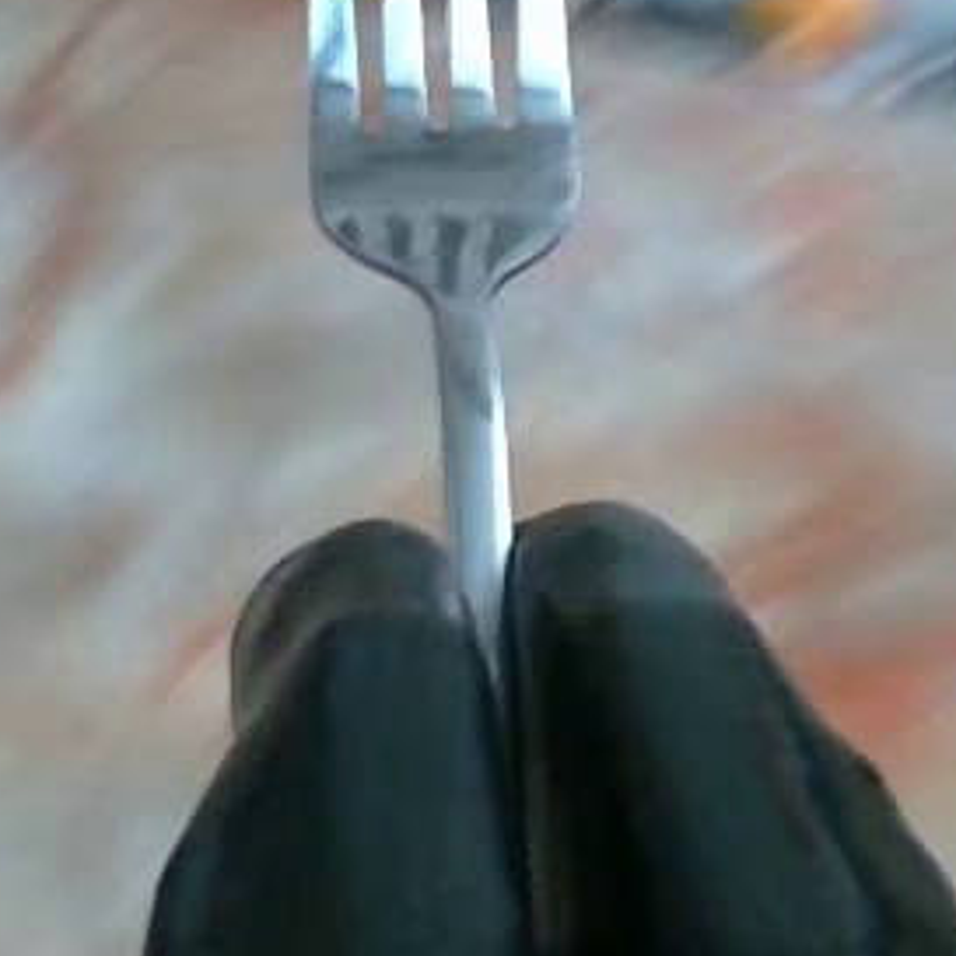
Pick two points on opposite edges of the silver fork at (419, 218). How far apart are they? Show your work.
Real span: about 2.1 cm
Edge pixels: (320, 220), (572, 215)
Span in the image = sqrt((572 - 320)^2 + (220 - 215)^2) = 252 px
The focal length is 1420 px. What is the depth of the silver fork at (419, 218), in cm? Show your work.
Depth = focal length * real span / span in the image = 1420 * 2.1 / 252 = 11.8 cm
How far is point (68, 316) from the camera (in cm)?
44.3
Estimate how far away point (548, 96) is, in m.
0.121
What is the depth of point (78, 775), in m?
0.276
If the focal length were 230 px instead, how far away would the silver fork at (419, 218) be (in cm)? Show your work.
Depth = focal length * real span / span in the image = 230 * 2.1 / 252 = 1.9 cm
